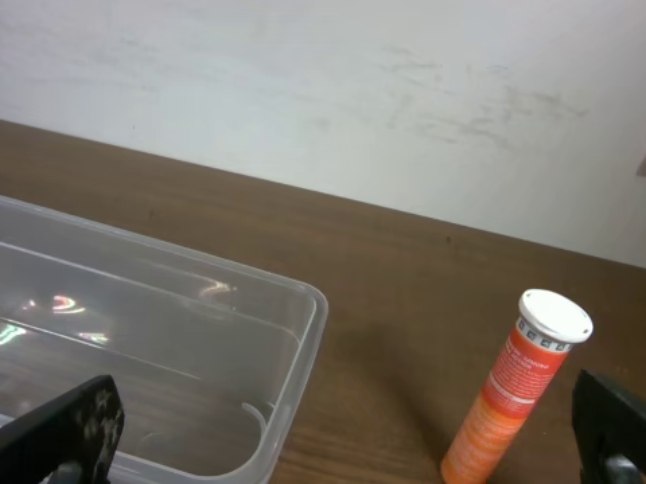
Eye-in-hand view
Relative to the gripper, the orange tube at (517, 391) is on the right.
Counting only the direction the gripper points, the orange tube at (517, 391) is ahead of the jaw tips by 10.0 cm.
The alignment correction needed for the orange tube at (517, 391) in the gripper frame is 9.5 cm to the right and 9.3 cm down.
